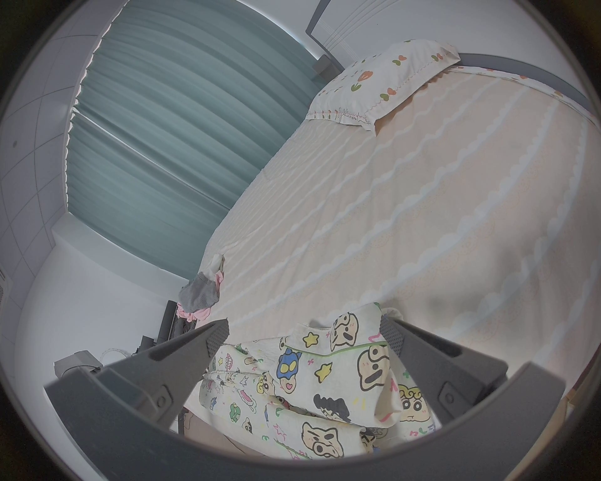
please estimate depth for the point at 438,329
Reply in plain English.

Around 11.2 centimetres.

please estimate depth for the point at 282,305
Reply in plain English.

Around 29.7 centimetres.

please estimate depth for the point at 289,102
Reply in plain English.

Around 112.1 centimetres.

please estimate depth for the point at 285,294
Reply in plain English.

Around 30.5 centimetres.

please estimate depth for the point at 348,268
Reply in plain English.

Around 22.7 centimetres.

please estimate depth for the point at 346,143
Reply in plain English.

Around 39.3 centimetres.

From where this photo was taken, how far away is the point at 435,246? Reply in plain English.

14.8 centimetres, roughly.

